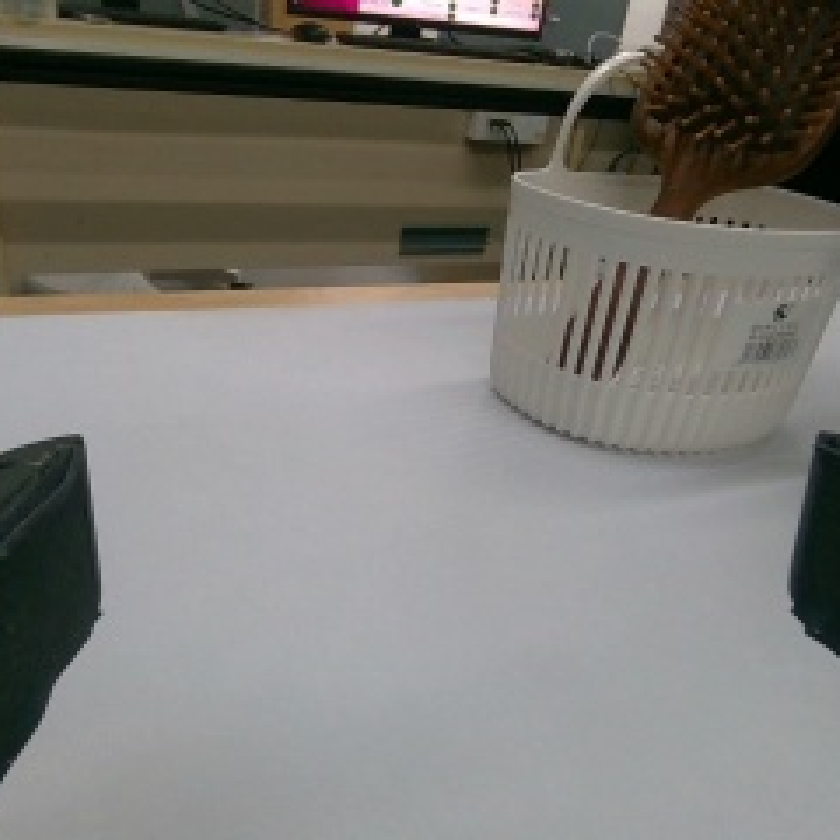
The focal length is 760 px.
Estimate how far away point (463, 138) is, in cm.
155.9
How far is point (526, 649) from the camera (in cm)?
21.6
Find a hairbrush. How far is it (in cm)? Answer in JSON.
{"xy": [761, 61], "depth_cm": 30.9}
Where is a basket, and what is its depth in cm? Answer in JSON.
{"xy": [663, 316], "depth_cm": 29.6}
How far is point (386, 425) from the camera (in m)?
0.334
